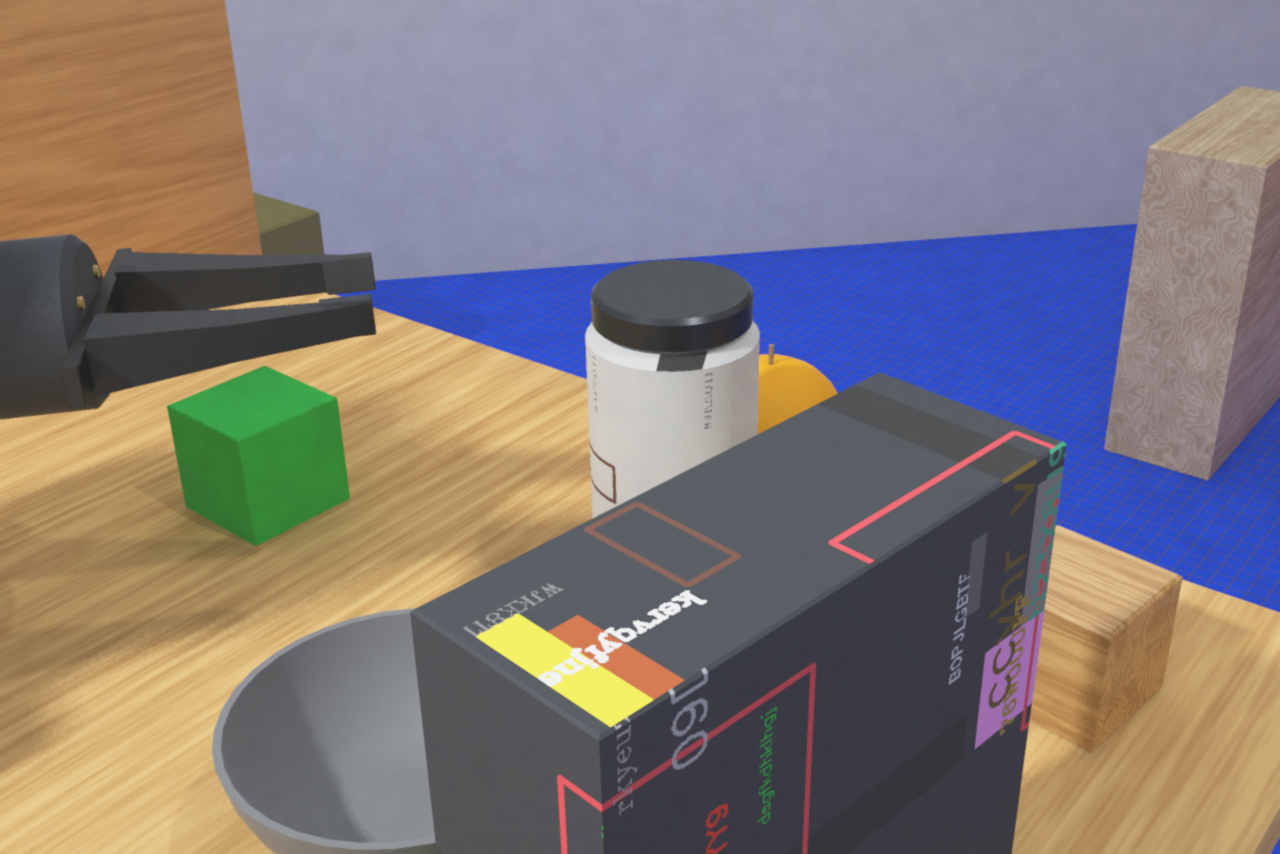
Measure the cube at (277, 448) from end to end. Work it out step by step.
Actual span: about 8.5 cm
Edges: (182, 487), (340, 423)
Span in the image = sqrt((340 - 182)^2 + (487 - 423)^2) = 170 px
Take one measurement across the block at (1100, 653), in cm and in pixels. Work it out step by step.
Actual span: about 7.8 cm
Edges: (1083, 746), (1119, 550)
Span in the image = sqrt((1119 - 1083)^2 + (746 - 550)^2) = 199 px
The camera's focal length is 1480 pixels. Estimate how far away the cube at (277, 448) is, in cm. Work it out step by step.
Distance from the camera = focal length * actual span / span in the image = 1480 * 8.5 / 170 = 74.0 cm
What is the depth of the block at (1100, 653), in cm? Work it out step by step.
Distance from the camera = focal length * actual span / span in the image = 1480 * 7.8 / 199 = 58.0 cm
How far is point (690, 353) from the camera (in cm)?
57.4
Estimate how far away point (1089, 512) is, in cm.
237.7
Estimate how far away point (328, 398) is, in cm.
71.9
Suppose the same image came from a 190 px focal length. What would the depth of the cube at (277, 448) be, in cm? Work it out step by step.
Distance from the camera = focal length * actual span / span in the image = 190 * 8.5 / 170 = 9.5 cm
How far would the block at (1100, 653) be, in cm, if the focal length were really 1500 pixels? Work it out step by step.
Distance from the camera = focal length * actual span / span in the image = 1500 * 7.8 / 199 = 58.8 cm
